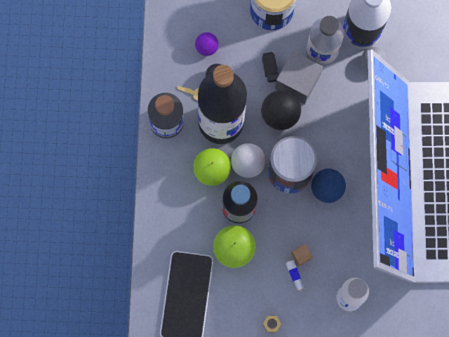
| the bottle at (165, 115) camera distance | 233 cm |
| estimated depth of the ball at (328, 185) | 236 cm |
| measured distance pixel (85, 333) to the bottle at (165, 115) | 84 cm |
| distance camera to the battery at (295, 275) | 237 cm |
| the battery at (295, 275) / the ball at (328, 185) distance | 16 cm |
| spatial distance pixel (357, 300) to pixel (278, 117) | 33 cm |
